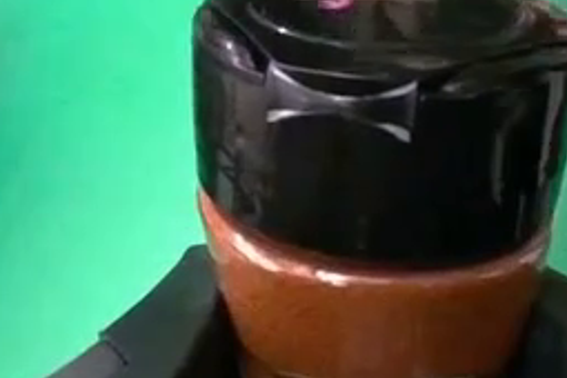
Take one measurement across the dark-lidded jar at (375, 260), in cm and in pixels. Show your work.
Physical size ≈ 3.6 cm
Edge pixels: (214, 260), (543, 260)
Apparent size = 543 − 214 = 329 px
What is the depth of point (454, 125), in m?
0.07
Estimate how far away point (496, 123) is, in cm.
6.7
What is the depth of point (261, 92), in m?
0.07
